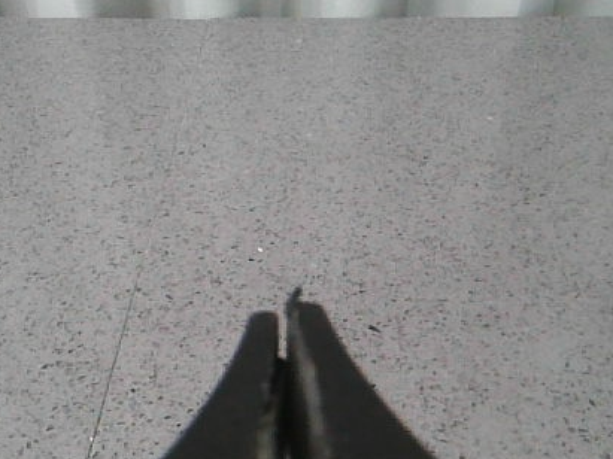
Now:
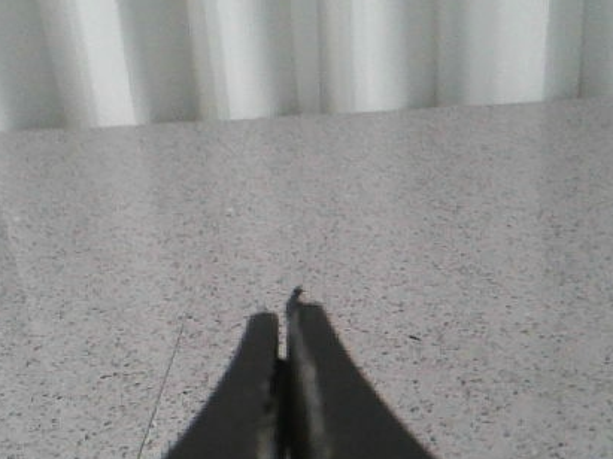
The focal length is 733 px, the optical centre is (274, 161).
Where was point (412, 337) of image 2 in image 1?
[371, 328]
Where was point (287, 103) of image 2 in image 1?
[246, 2]
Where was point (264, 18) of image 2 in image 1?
out of view
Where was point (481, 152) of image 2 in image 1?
[451, 83]
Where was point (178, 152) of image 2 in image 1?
[126, 61]
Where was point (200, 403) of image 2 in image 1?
[149, 404]
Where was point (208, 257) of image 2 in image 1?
[158, 209]
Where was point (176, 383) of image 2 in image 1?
[124, 378]
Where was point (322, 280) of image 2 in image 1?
[280, 248]
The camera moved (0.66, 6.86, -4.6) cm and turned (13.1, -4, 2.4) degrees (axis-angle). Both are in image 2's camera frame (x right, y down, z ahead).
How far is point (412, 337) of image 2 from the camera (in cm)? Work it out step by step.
In image 1: (371, 328)
Lens distortion: small
Without the rotation = (371, 328) rotated by (-13.1, 4, -2.4) degrees = (446, 515)
Disparity in y = 515 - 337 = 178 px
Pixels from centre = 515 - 161 = 354 px
Depth = (focal length × move down - pixels from centre × move ahead) / disparity = (733 × 6.86 - 354 × (-4.6)) / 178 = (5028.38 - (-1628.4)) / 178 = 6656.78 / 178 = 37.4 cm
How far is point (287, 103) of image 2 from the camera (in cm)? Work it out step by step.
In image 1: (246, 2)
Lens distortion: small
Without the rotation = (246, 2) rotated by (-13.1, 4, -2.4) degrees = (294, 172)
Disparity in y = 172 - 103 = 69 px
Pixels from centre = 172 - 161 = 11 px
Depth = (focal length × move down - pixels from centre × move ahead) / disparity = (733 × 6.86 - 11 × (-4.6)) / 69 = (5028.38 - (-50.6)) / 69 = 5078.98 / 69 = 73.6 cm
